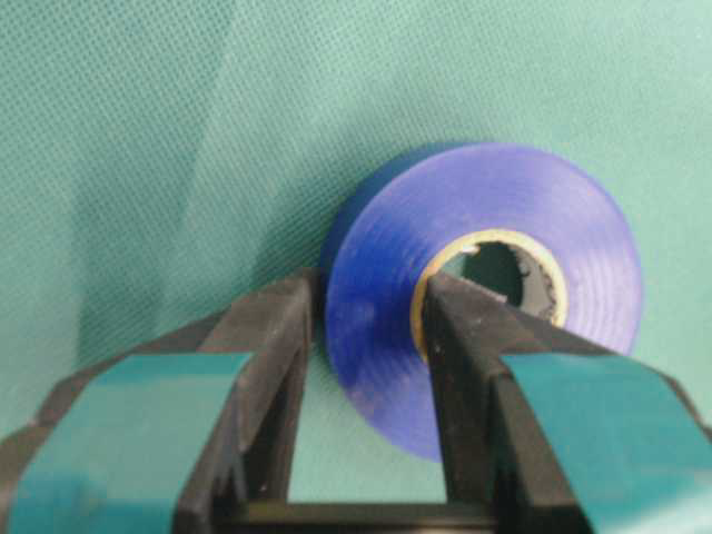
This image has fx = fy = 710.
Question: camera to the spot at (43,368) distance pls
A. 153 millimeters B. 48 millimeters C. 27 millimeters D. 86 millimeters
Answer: A

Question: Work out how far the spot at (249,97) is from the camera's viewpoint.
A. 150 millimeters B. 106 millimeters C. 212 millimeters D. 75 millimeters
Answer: A

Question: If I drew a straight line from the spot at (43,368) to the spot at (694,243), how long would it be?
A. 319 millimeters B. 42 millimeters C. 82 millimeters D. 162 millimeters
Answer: D

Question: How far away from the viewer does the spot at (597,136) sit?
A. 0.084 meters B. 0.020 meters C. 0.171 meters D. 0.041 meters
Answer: C

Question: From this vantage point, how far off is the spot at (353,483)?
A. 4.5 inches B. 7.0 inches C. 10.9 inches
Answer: B

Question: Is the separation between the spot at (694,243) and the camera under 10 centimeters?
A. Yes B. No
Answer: B

